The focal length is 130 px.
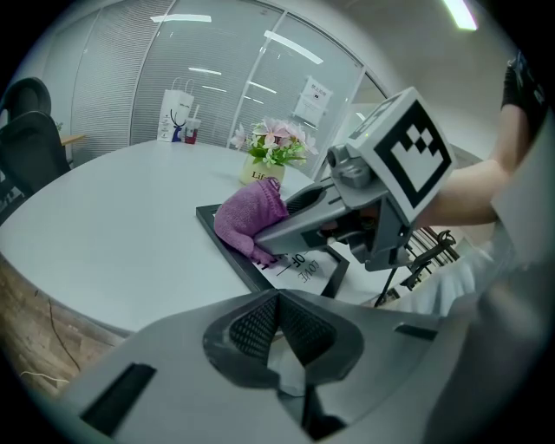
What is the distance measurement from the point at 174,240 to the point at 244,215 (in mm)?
91

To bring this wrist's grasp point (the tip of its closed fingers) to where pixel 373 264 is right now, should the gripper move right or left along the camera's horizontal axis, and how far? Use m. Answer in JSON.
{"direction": "right", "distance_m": 0.097}

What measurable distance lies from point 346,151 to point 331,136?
1739 millimetres

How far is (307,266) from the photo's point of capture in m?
0.166

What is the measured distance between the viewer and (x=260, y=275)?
128 mm

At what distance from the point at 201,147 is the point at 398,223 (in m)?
0.821

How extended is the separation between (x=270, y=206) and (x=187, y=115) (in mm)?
918

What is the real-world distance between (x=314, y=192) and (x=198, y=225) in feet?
0.521

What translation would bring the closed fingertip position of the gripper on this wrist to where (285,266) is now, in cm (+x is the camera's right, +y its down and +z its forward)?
(0.2, -0.1, 4.4)

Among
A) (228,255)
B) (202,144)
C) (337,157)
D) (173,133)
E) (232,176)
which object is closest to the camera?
(337,157)

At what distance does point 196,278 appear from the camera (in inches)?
4.25

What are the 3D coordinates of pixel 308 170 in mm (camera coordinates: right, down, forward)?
(393, -679, 1582)

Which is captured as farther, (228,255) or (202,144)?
(202,144)

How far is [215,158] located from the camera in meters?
0.489

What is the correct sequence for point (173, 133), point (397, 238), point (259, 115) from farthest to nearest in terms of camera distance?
point (259, 115), point (173, 133), point (397, 238)

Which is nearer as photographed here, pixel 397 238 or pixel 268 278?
pixel 397 238

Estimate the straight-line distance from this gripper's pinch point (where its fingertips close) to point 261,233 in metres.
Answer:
0.057

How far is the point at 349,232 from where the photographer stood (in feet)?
0.346

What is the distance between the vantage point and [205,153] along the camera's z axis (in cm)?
51.4

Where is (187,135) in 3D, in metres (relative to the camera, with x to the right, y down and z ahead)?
(-0.516, -0.504, 0.579)

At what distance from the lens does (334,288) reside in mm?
147

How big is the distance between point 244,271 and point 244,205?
66 millimetres

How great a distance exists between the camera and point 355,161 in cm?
9.6

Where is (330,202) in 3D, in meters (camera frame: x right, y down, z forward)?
(0.045, -0.018, 0.105)

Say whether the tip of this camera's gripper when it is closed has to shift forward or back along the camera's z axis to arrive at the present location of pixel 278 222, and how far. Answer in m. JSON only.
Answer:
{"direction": "forward", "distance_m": 0.022}

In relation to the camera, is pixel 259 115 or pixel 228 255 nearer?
pixel 228 255

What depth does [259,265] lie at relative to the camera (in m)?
0.140
